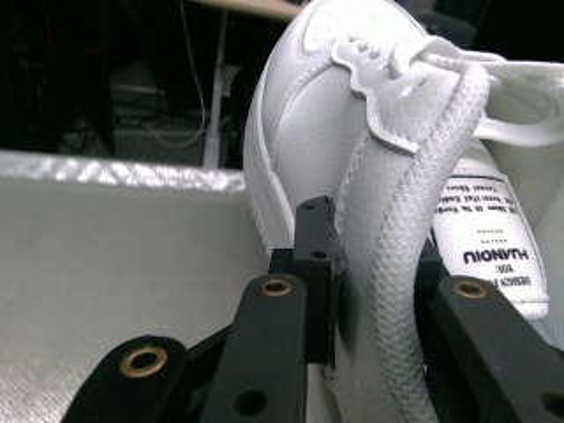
* **the surface at (161, 64) observed depth:** 77.5 in
* **depth at the surface at (78, 226):** 8.5 in
* **the surface at (115, 198) or the surface at (185, 141) in front:** the surface at (115, 198)
